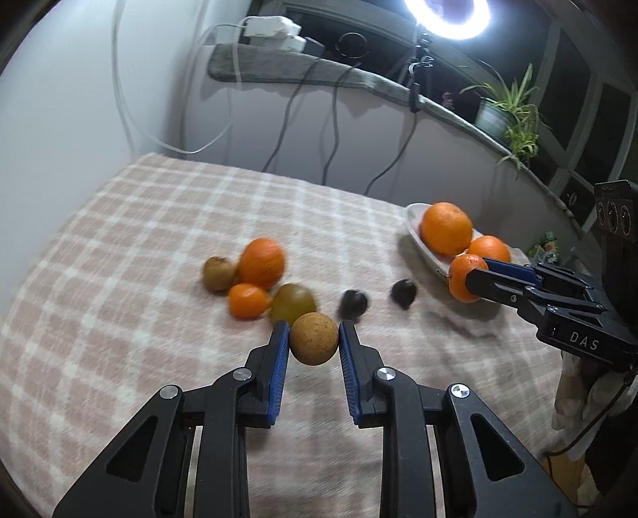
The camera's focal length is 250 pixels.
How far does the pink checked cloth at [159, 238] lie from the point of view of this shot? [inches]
About 7.5 inches from the camera.
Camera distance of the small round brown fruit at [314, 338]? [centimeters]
The small round brown fruit at [314, 338] sits about 10.7 centimeters away.
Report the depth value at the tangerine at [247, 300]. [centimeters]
Depth: 15.8 centimeters.
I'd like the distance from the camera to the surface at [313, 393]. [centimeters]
It's 13.7 centimeters away.
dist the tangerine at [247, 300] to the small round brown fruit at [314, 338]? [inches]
About 2.7 inches.
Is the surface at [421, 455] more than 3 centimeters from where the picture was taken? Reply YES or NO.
YES
